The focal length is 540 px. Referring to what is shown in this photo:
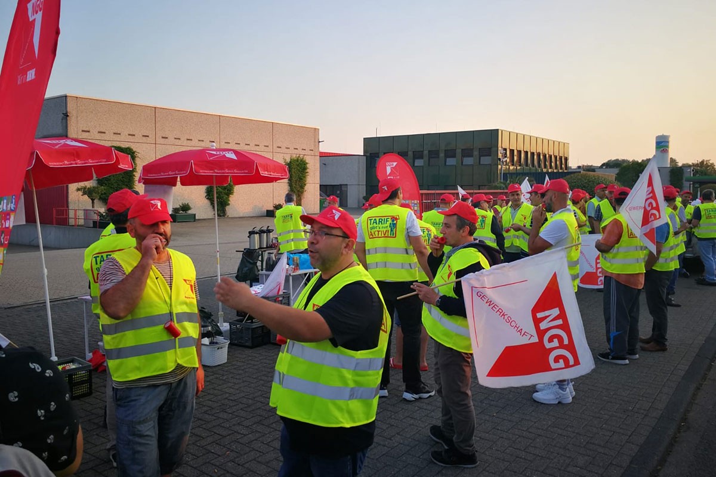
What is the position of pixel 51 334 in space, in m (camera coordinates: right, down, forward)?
(-3.67, 1.15, 6.45)

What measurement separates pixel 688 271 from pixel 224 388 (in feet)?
47.5

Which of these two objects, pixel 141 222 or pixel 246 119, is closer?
pixel 141 222

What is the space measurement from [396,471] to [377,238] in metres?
2.62

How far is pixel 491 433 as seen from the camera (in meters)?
4.97

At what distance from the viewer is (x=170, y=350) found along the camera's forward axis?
3.31m

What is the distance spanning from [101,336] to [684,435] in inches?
302

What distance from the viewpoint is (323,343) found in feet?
8.57

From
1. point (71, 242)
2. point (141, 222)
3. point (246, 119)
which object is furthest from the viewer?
point (246, 119)

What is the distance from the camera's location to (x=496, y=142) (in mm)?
50781

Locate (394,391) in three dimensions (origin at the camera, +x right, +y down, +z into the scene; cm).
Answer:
(41, 173, 608)

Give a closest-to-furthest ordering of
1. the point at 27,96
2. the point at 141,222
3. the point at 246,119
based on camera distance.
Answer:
the point at 27,96
the point at 141,222
the point at 246,119

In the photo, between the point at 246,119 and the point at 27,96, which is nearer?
the point at 27,96

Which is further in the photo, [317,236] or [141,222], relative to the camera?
[141,222]

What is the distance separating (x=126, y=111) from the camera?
32.6 meters

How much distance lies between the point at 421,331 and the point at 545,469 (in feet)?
7.08

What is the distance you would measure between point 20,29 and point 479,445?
14.5ft

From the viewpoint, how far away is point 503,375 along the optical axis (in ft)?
12.7

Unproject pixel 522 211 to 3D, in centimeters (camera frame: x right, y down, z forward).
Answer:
(331, -53, 1084)

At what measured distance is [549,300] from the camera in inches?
155

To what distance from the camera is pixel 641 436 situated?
4.95m

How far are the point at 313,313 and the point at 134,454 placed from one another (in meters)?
1.56

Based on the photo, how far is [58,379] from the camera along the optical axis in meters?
2.19
